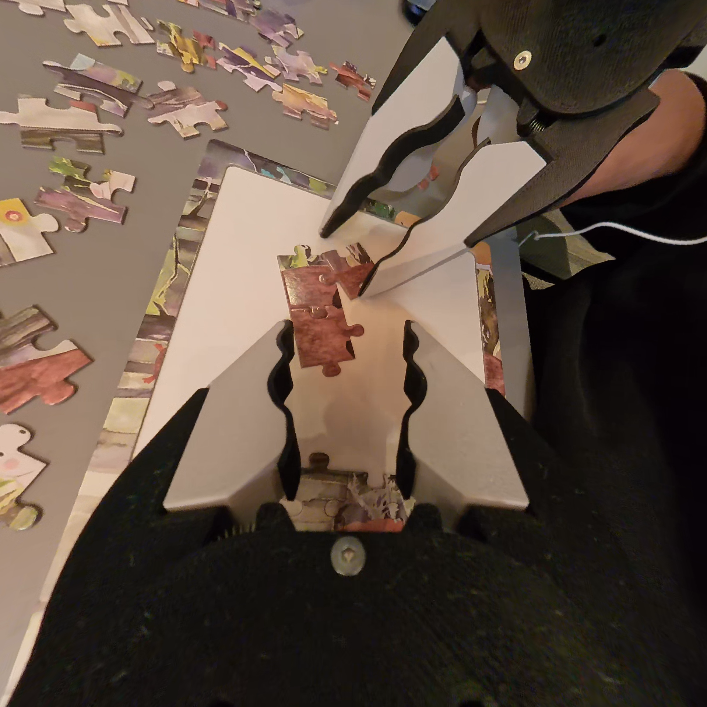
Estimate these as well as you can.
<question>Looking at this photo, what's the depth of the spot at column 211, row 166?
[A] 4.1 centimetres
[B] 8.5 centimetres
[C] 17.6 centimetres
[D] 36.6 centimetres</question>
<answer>[C]</answer>
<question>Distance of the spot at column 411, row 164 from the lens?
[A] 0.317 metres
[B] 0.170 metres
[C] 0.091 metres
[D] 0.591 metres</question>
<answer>[B]</answer>
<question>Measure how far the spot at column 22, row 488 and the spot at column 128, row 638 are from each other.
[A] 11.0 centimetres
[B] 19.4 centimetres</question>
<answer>[A]</answer>
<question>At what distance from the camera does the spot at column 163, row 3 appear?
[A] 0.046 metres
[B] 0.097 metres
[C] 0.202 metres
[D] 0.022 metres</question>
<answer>[C]</answer>
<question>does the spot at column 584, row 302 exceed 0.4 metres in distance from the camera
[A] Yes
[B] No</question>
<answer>[B]</answer>
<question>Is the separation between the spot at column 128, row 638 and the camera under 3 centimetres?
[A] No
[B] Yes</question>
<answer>[A]</answer>
